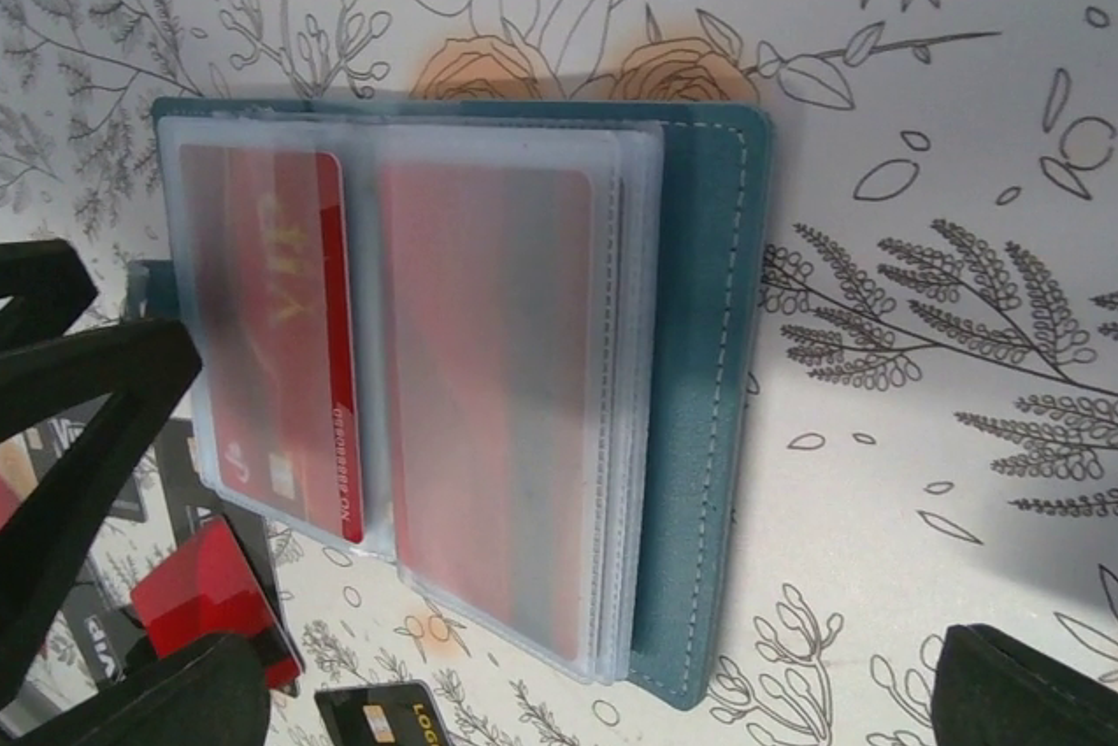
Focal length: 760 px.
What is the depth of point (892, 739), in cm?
12.4
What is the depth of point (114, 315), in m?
0.23
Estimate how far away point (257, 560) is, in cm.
22.0
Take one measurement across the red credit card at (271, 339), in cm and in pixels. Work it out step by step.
Actual size ≈ 8.5 cm
Edge pixels: (259, 150), (284, 514)
Apparent size = √((284 - 259)² + (514 - 150)²) = 365 px
